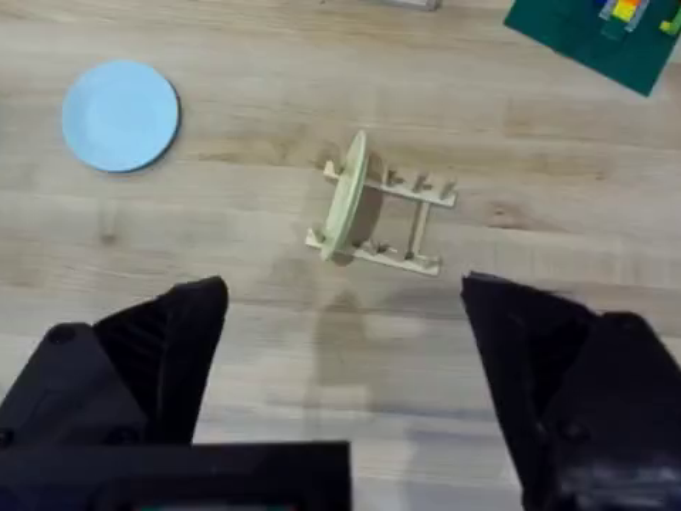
How far does the camera sit from the point at (336, 175)?
I'd say 48.9 cm.

If you stretched a string from the point at (487, 399) straight to the point at (125, 185), how long would it be?
Best guess: 40.0 cm.

From this vantage point, how far off is the point at (125, 185)?
Close to 50.7 cm.

Range to the point at (344, 264)?
49.4 cm.

